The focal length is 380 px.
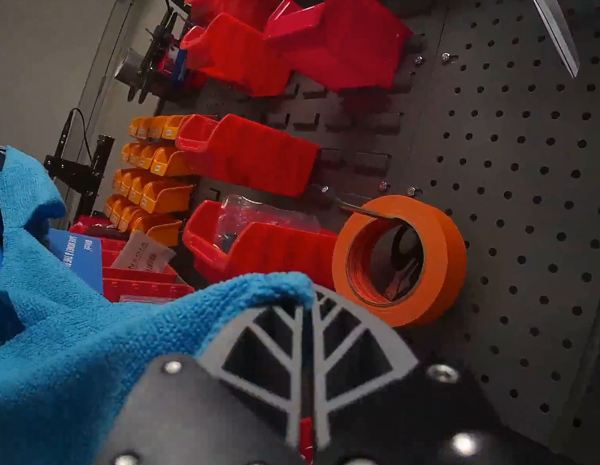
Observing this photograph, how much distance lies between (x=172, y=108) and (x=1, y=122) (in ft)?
5.851

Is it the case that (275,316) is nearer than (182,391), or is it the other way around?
(182,391)

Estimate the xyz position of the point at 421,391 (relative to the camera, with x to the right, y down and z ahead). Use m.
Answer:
(0.023, 0.031, 0.073)

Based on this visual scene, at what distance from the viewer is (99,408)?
0.368ft

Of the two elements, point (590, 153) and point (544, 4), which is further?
point (590, 153)

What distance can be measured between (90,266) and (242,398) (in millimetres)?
309

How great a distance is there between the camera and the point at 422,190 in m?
0.377

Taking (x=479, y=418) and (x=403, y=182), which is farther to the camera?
(x=403, y=182)

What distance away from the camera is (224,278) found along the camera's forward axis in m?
0.332

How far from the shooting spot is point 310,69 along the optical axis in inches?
17.17

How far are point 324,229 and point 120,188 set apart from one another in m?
0.704

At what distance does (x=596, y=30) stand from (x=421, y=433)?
0.368 m

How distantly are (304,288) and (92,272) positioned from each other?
0.272 metres

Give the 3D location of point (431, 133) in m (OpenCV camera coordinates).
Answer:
(0.137, -0.101, 0.380)

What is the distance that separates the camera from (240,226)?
0.400 m

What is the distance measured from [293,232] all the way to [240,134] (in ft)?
0.458

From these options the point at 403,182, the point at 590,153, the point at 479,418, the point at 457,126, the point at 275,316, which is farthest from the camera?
the point at 403,182

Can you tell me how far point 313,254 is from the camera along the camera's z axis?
0.382 m

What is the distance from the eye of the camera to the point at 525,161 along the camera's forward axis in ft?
0.996

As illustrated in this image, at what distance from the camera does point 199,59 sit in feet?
1.734

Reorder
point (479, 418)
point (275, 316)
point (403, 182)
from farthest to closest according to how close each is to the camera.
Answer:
point (403, 182)
point (275, 316)
point (479, 418)

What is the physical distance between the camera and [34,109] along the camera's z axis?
2.110m

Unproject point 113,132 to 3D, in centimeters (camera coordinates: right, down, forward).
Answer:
(-111.8, -58.4, 217.2)
